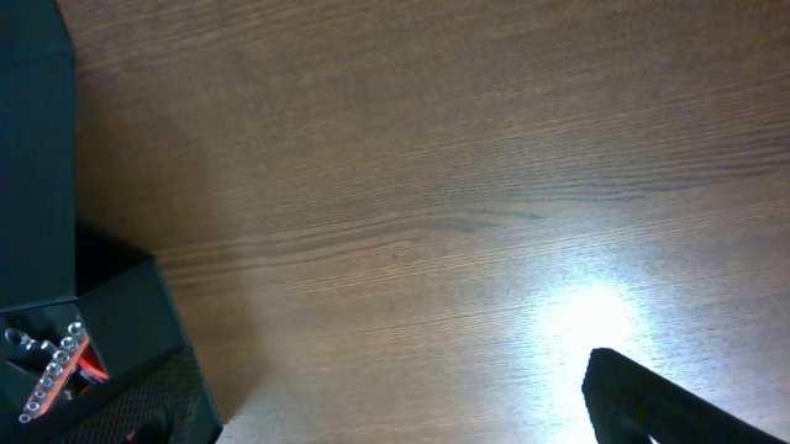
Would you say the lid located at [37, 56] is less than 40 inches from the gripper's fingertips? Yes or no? Yes
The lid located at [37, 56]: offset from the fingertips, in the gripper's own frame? 10.2 inches to the left, then 2.4 inches up, then 9.4 inches forward
